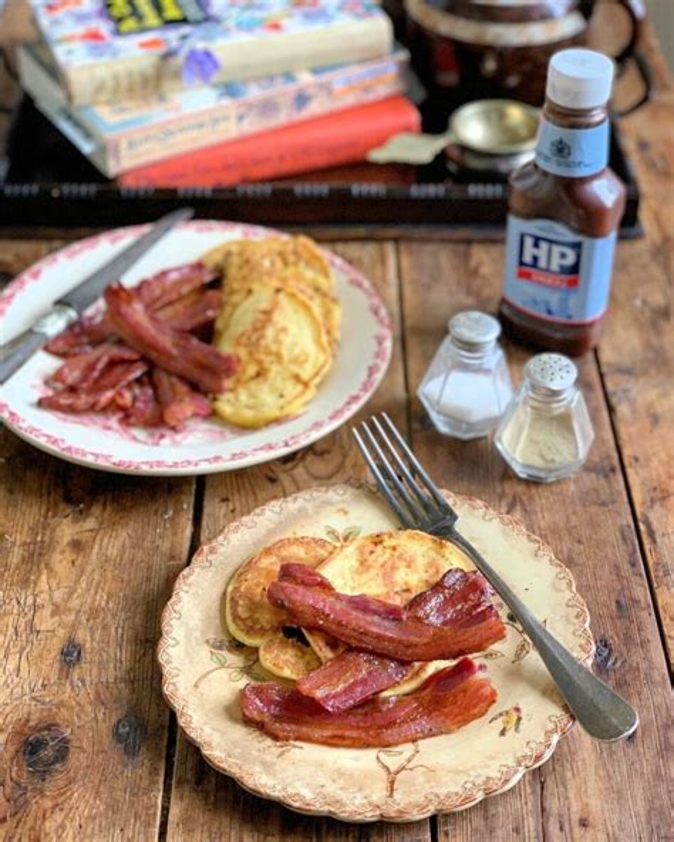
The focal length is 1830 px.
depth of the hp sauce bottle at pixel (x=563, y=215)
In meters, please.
Approx. 1.017 meters
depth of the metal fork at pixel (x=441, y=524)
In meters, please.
Approx. 0.923 meters
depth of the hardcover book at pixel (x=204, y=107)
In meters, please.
Approx. 1.197 meters
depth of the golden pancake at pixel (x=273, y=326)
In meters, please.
Approx. 1.026 meters
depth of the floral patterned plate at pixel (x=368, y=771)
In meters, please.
Approx. 0.824 meters
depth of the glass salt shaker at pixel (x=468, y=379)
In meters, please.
Approx. 1.018 meters
